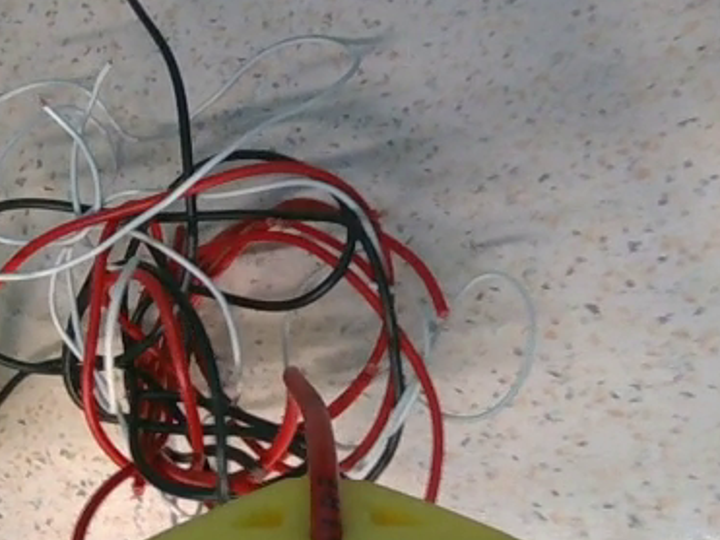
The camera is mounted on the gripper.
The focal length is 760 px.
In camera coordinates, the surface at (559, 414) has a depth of 0.244 m.
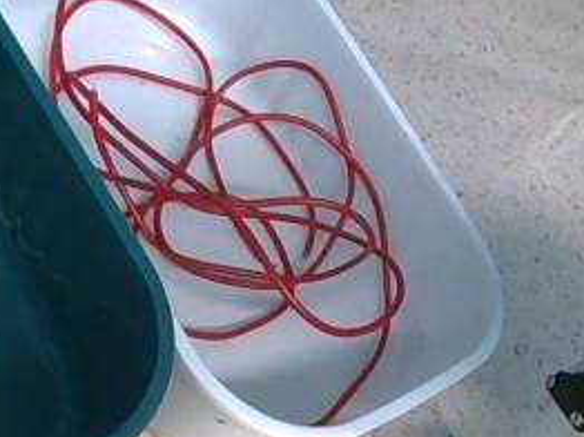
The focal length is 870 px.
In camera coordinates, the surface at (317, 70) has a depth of 0.411 m.
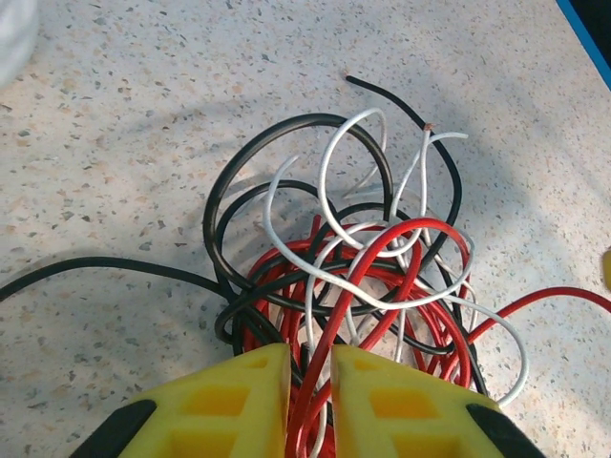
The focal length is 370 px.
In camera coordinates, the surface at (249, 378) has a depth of 0.072 m.
